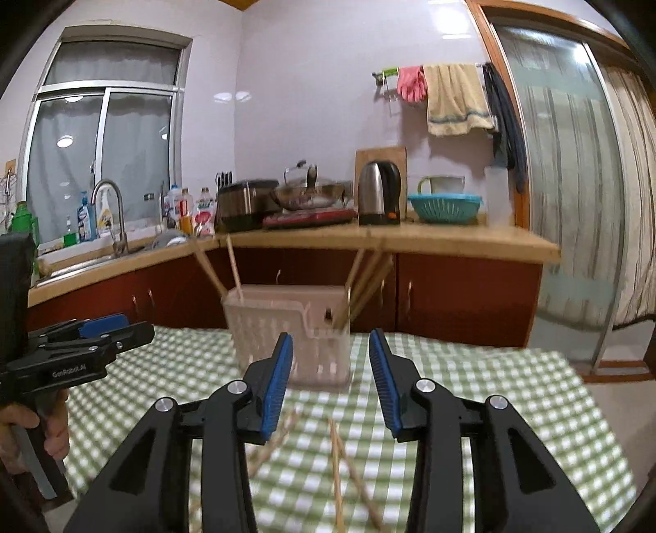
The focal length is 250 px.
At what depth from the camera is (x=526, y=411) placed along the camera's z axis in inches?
9.06

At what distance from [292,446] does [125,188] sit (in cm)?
164.4

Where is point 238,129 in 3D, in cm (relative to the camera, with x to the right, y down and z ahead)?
(-65.9, -105.9, 149.9)

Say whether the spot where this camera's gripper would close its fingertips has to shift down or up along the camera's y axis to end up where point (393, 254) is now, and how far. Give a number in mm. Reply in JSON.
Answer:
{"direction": "up", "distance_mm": 91}

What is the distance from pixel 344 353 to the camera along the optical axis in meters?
0.331

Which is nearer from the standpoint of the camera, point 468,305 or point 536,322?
point 468,305

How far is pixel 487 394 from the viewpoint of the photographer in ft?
0.947

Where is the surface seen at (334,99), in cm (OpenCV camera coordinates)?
(2.3, -94.7, 110.7)

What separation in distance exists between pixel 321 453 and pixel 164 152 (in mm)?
1824

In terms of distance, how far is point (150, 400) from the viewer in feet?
0.981

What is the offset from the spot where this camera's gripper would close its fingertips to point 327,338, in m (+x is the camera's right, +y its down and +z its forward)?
(-0.005, 0.044, 0.189)

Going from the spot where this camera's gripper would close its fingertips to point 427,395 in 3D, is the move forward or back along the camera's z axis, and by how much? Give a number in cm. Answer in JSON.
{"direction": "back", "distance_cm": 5.5}

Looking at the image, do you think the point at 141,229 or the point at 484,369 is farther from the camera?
the point at 141,229

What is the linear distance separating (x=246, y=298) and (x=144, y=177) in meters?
1.470

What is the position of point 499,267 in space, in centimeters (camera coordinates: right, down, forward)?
(38.3, -2.1, 47.6)

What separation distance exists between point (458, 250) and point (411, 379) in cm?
50.0

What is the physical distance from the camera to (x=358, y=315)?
0.710 meters

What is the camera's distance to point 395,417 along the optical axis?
0.072 m

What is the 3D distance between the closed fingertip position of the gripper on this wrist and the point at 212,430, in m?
0.080

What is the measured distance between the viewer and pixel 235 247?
91.5cm

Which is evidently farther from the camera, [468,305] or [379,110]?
[379,110]

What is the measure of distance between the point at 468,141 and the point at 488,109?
0.626 ft

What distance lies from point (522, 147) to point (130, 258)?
1.466 m

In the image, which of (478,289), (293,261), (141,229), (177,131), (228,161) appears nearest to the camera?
(478,289)

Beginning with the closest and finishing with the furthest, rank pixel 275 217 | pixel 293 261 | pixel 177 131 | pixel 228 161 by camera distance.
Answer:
pixel 293 261 < pixel 275 217 < pixel 177 131 < pixel 228 161

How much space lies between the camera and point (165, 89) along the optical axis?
1.056 m

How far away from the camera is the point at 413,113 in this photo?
0.938 meters
